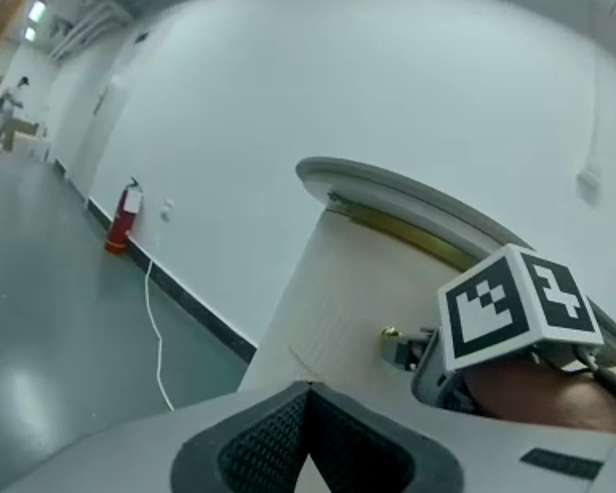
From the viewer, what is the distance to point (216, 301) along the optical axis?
1.054m

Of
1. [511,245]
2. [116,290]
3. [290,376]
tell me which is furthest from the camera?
[116,290]

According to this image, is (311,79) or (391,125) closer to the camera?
(391,125)

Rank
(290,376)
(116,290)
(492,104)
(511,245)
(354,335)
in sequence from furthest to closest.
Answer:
(116,290)
(492,104)
(290,376)
(354,335)
(511,245)

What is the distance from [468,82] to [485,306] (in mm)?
1103

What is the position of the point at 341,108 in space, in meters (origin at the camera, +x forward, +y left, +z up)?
(0.949, -0.141, 0.585)

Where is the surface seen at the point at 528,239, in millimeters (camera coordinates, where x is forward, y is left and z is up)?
(670, -763, 38)

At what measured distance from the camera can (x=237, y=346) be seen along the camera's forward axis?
96.8cm

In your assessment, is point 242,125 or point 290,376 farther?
point 242,125

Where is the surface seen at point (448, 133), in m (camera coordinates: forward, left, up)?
(0.796, -0.522, 0.428)

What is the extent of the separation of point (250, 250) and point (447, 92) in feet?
3.420

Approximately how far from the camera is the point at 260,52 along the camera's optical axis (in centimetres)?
115.5

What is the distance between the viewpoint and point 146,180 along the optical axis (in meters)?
1.347

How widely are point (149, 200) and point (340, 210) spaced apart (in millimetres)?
1391

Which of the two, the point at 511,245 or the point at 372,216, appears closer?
the point at 511,245

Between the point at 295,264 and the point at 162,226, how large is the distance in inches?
33.28

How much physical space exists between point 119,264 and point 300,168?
1.331 m

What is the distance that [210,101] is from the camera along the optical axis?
48.34 inches

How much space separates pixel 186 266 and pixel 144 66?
1.940 meters

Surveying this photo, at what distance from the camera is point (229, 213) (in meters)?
1.080

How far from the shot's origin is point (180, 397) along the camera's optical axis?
24.14 inches

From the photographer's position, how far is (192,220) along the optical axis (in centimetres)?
115.8

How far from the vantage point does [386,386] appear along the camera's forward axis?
0.874 feet
